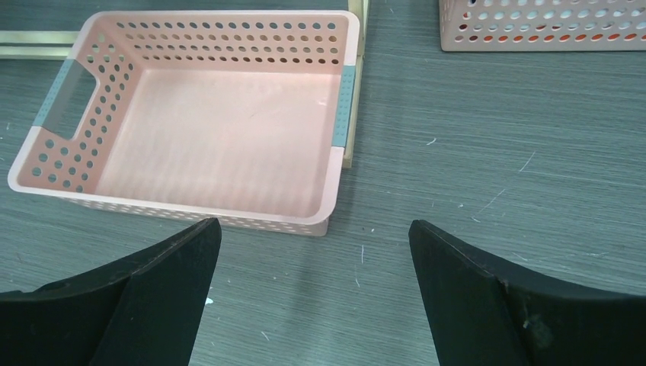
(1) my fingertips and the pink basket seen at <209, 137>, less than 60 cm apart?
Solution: yes
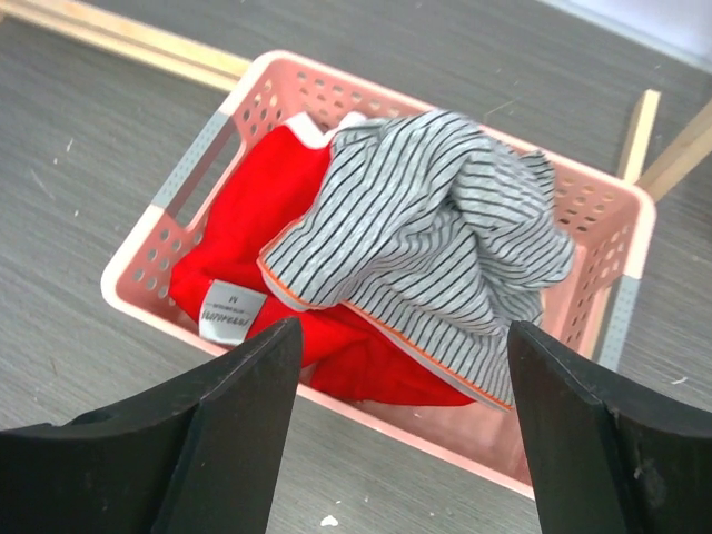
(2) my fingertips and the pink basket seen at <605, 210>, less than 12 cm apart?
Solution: no
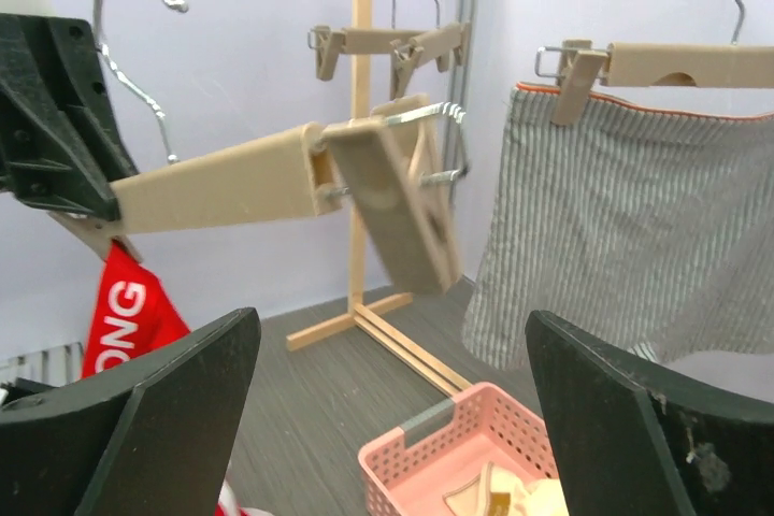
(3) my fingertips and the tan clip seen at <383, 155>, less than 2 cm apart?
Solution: no
